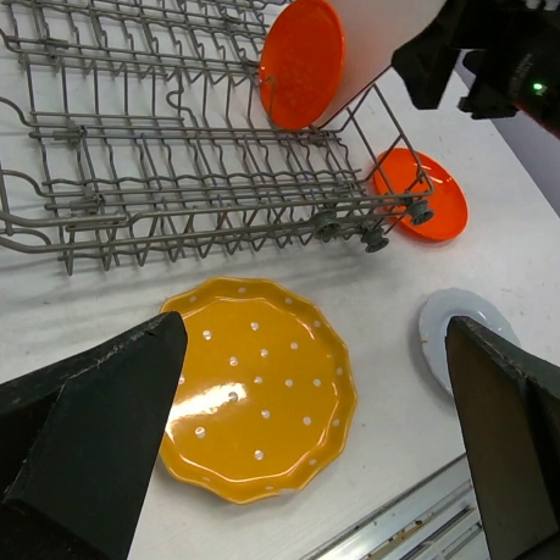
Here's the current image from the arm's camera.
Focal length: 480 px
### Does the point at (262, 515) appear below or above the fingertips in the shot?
Below.

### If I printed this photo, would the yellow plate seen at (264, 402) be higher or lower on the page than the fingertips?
Lower.

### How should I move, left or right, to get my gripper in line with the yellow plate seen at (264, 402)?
Left.

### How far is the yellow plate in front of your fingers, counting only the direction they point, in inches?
3.7 inches.

